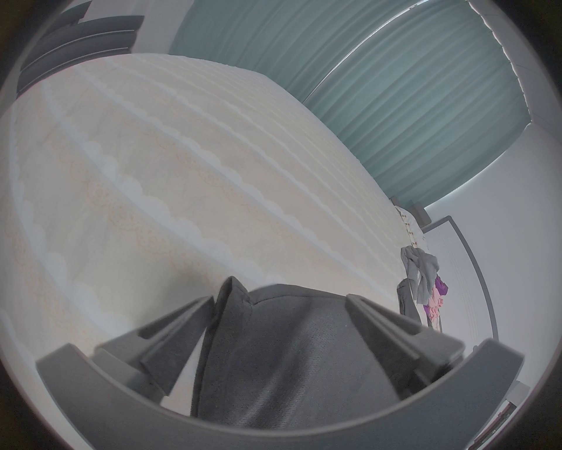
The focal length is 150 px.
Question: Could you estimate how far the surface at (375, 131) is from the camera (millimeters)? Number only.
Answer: 1005

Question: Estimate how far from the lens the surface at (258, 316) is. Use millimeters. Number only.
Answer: 99

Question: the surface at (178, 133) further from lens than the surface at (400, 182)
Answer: no

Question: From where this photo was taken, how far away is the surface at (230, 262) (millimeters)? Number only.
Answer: 112

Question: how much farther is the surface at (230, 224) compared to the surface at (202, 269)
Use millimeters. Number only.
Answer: 30

